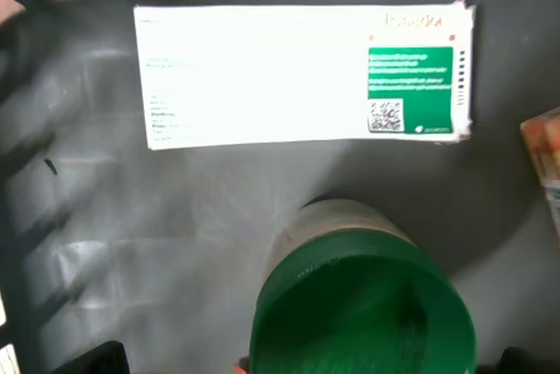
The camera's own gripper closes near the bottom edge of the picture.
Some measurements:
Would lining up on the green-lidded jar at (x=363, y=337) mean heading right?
Yep
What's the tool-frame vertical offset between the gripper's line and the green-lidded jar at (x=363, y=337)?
0.4 centimetres up
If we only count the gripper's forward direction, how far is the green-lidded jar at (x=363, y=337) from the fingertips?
Roughly 0.7 centimetres
